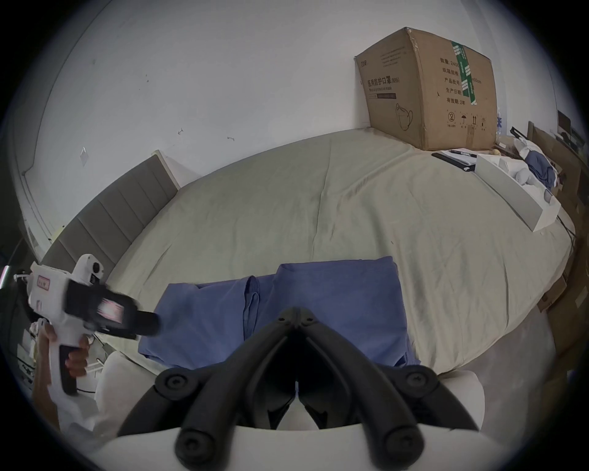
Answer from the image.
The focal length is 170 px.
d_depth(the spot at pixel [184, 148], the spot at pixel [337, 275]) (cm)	80.2
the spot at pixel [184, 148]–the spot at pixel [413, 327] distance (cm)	148.1
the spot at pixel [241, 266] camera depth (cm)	31.8
